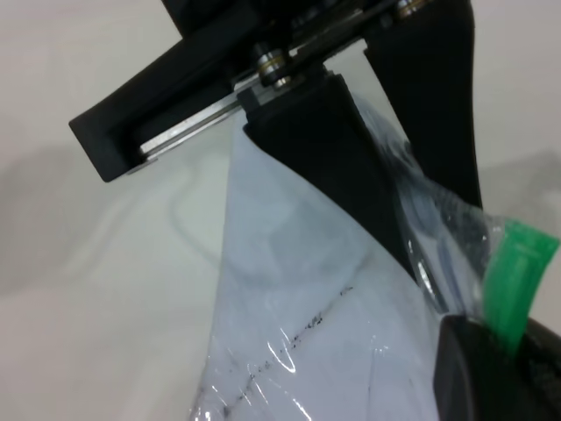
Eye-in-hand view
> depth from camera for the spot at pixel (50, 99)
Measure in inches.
Approximately 17.6 inches
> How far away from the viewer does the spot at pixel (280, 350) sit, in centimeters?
Approximately 31.1 centimeters
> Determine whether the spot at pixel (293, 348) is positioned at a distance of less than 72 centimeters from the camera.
Yes
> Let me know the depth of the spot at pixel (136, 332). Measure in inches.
Approximately 13.5 inches
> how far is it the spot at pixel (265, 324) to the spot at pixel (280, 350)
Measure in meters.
Approximately 0.018 meters
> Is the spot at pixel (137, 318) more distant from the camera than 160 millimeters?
Yes
